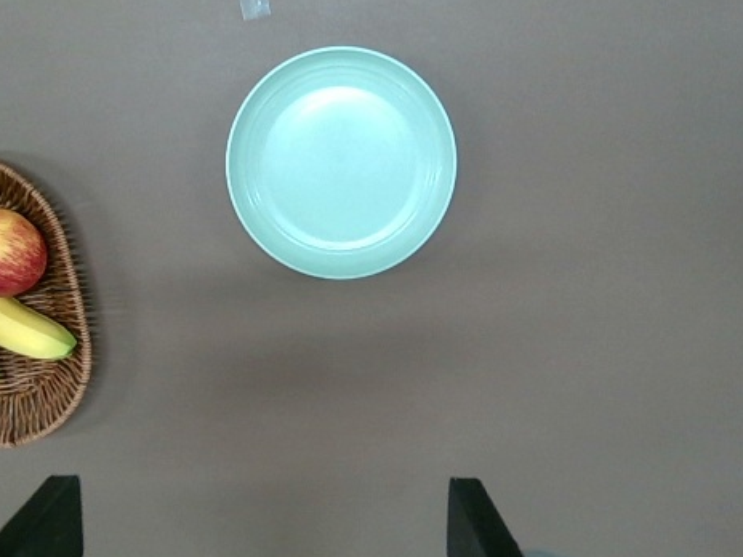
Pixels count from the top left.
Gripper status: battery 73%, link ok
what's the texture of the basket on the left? Woven wicker
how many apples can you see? One
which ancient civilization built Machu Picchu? The Inca built Machu Picchu.
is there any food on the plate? No, it's empty
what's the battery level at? 73%
What's the plate near (341, 162)'s width? Answer in meters. 0.197m.
